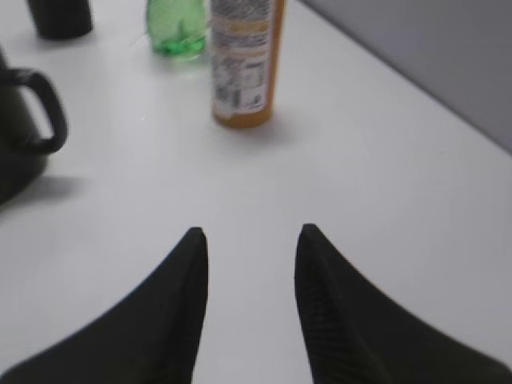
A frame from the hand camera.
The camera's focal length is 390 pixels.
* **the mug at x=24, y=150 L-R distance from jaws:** left 13 cm
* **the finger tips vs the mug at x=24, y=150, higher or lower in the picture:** lower
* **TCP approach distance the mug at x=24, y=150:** 12 cm
